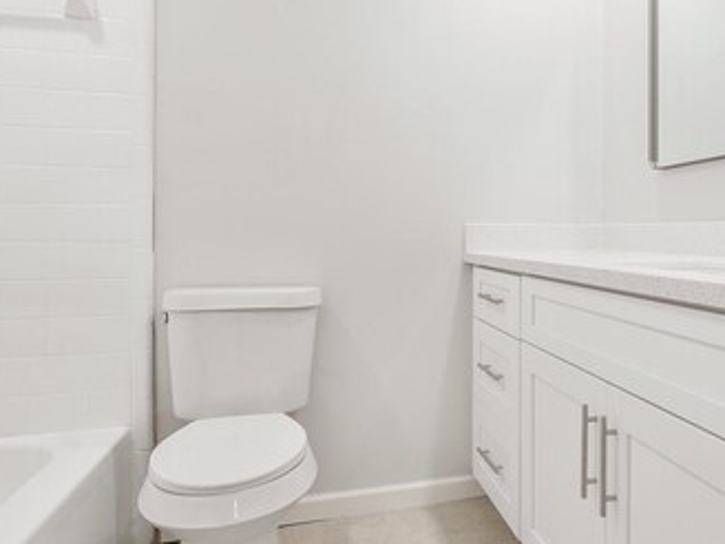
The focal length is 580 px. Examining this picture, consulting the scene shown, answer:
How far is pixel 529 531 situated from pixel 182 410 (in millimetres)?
956

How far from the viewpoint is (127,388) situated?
5.90ft

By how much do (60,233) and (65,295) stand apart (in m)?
0.17

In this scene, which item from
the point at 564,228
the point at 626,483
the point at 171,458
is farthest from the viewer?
the point at 564,228

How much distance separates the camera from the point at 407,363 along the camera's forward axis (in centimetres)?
193

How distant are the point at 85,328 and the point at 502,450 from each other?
1174 mm

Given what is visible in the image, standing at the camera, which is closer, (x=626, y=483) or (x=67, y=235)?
(x=626, y=483)

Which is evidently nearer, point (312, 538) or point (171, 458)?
point (171, 458)

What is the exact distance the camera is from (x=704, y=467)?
74 cm

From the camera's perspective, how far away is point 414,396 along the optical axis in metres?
1.94

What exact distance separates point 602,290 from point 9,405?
1.55 meters

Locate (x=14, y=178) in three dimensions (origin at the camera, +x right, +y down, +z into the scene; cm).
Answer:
(-87, -26, 174)

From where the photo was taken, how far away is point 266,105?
1.84 m

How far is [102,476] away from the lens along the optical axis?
1.65 metres

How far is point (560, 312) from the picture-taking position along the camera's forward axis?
1.19m

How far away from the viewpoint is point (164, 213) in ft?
6.01

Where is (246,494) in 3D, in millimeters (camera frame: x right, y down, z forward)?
(-209, 438, 1274)

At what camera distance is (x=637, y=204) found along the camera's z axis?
1746mm

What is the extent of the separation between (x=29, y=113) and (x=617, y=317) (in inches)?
62.5

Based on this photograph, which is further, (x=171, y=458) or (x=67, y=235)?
(x=67, y=235)

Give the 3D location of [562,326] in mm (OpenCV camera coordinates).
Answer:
(429, 113, 1177)

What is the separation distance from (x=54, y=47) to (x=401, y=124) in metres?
0.95

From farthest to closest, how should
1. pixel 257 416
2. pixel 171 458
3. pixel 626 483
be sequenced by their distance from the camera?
pixel 257 416 > pixel 171 458 > pixel 626 483
